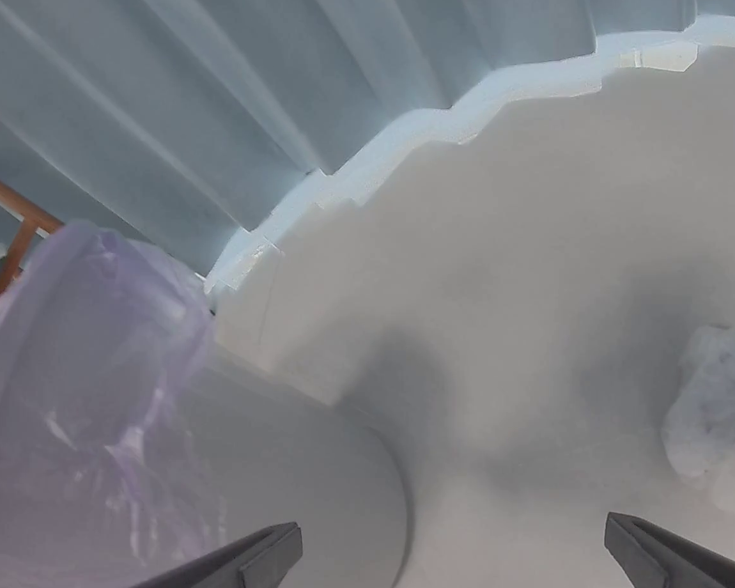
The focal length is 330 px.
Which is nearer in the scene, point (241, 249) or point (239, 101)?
point (239, 101)

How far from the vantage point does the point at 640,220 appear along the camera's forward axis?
220 mm

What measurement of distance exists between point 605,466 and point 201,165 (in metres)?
0.690

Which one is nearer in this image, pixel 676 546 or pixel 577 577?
pixel 676 546

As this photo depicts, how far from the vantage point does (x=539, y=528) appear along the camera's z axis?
0.146 meters

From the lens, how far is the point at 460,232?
0.344 m

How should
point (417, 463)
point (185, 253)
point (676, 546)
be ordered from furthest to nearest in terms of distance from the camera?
point (185, 253), point (417, 463), point (676, 546)

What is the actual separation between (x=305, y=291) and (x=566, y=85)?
0.488 meters

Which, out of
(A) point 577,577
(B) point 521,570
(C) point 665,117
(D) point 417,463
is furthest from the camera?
(C) point 665,117

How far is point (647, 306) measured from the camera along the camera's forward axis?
0.589 ft

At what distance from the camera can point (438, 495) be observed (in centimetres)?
20.0

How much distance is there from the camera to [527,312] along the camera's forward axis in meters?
0.239

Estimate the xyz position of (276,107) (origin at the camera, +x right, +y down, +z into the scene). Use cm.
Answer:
(-14.7, -28.4, 49.6)

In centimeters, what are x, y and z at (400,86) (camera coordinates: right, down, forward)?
(3.8, -34.5, 52.2)

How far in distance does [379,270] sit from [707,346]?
32.3 centimetres

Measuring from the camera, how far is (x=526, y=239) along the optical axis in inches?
11.17

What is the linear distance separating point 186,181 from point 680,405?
2.572ft

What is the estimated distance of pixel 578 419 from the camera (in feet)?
0.557

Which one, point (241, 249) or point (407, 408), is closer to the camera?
point (407, 408)

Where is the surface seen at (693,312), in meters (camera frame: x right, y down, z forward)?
(0.216, 0.001, 0.155)

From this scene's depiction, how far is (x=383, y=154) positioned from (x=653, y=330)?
0.523 metres

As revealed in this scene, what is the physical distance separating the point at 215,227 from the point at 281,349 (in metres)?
0.415

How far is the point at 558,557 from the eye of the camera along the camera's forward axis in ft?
0.422
